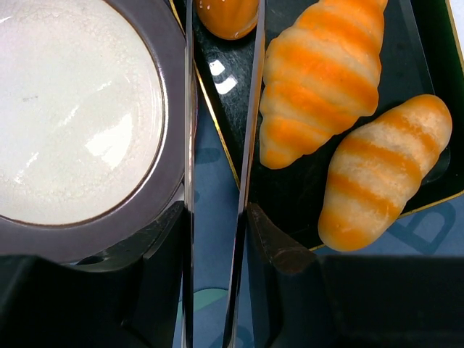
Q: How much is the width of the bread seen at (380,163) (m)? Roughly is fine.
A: 0.06 m
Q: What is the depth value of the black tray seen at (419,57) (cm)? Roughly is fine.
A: 22 cm
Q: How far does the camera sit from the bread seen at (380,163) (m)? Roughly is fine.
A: 0.19 m
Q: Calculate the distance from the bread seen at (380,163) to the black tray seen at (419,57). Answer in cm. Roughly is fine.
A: 10 cm
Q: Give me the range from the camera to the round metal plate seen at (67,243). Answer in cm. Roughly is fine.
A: 21 cm
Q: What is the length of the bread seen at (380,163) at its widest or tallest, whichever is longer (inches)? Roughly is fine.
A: 5 in
